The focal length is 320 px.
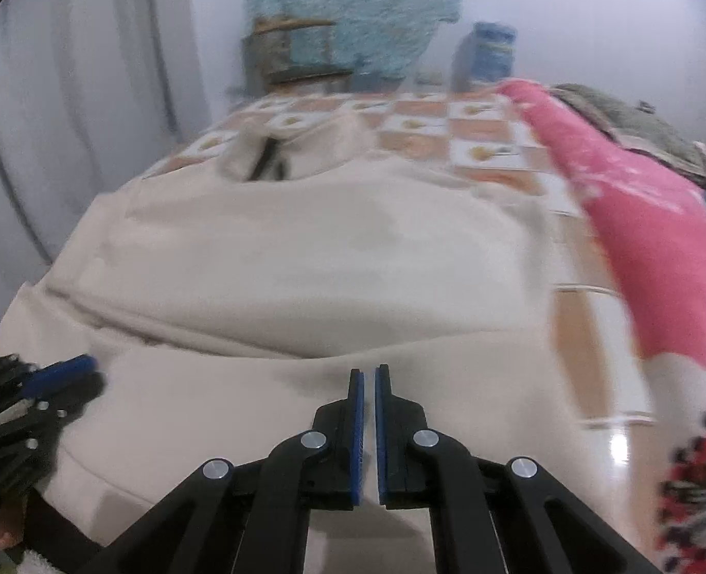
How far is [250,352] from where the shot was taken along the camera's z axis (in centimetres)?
16.9

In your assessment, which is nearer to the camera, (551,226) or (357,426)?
(357,426)

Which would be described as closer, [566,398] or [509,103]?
[566,398]

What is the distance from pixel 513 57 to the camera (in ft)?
4.759

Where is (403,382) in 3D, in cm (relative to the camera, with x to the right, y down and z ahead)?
(2.2, 4.3, 13.8)

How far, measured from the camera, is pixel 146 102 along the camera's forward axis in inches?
52.44

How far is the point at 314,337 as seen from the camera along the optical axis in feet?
0.541

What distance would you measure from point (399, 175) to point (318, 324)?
0.171 metres

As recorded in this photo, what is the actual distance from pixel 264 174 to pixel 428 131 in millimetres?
269

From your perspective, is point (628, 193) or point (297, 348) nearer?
point (297, 348)

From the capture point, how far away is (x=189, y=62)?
139.0cm

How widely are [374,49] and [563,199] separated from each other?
1947 mm

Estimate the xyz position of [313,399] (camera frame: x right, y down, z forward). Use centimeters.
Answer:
(-1.9, 5.2, 14.2)

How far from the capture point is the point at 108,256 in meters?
0.227

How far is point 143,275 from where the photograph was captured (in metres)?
0.215

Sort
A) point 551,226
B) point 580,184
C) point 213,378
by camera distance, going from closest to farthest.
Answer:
point 213,378 → point 551,226 → point 580,184

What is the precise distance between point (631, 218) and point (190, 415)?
39.1 cm

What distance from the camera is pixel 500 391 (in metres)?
0.128

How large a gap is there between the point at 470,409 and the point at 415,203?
0.162 m

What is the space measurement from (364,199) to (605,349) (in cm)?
20.0

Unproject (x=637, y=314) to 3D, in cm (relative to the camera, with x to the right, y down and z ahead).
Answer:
(21.4, 1.8, 17.1)

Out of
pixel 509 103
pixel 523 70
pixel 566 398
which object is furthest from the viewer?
pixel 523 70

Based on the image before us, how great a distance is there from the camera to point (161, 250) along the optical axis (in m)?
0.235
